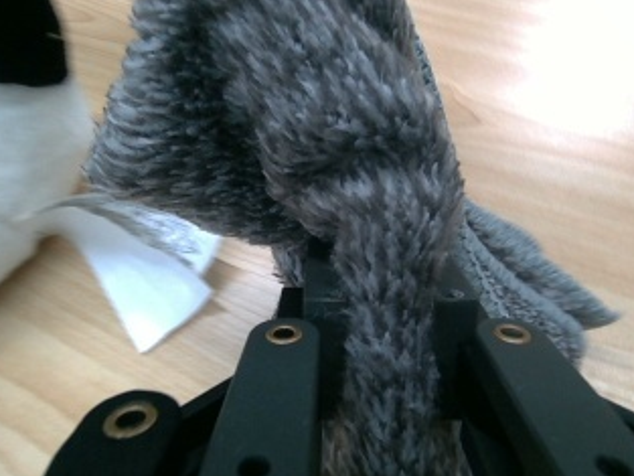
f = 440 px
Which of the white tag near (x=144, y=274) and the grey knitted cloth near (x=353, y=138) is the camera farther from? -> The white tag.
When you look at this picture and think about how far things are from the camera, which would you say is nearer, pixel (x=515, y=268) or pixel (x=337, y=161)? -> Pixel (x=337, y=161).
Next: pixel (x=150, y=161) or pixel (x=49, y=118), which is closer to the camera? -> Pixel (x=150, y=161).
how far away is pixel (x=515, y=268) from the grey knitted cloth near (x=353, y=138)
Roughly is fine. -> 85 millimetres.
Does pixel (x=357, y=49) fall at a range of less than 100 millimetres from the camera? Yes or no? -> Yes.
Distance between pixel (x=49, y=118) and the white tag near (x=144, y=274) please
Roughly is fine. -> 66 millimetres.
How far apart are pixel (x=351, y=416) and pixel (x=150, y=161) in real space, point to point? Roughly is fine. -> 58 millimetres.
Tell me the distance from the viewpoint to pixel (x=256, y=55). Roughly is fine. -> 75 millimetres.
